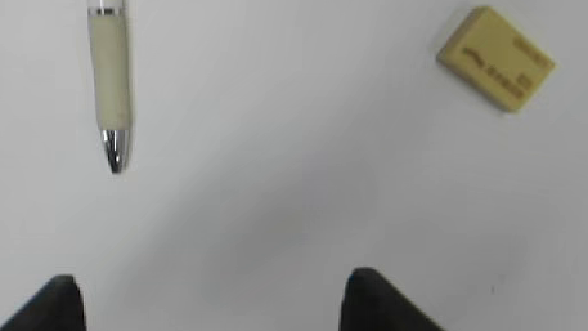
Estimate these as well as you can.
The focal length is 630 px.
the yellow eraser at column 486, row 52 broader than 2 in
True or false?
false

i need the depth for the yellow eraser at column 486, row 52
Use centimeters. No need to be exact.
21

